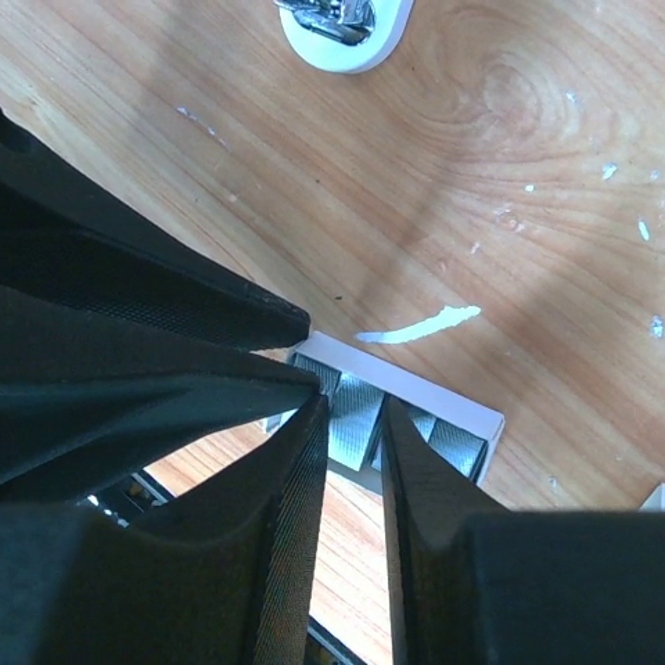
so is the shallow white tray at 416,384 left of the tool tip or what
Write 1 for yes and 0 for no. 0
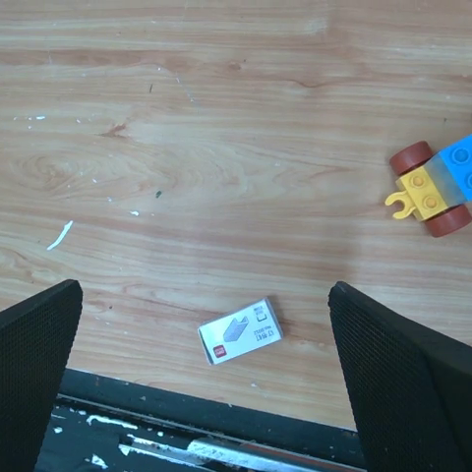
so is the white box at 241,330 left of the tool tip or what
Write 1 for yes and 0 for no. 0
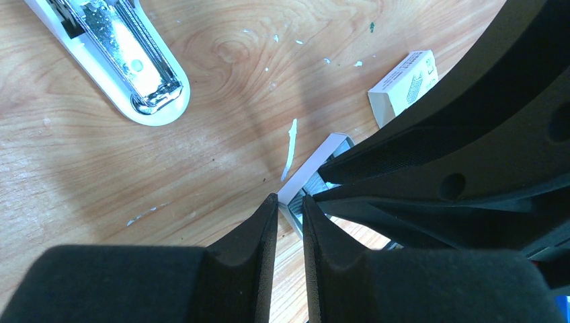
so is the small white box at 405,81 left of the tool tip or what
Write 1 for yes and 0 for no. 0
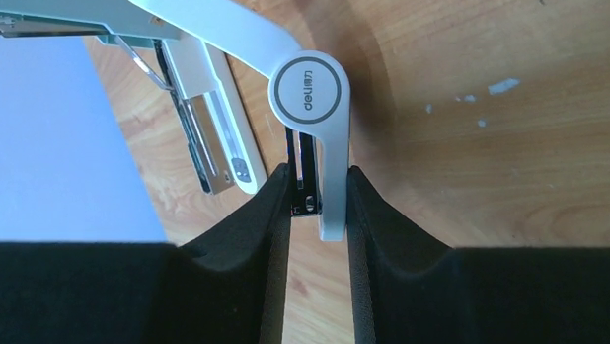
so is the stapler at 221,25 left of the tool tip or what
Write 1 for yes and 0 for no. 1
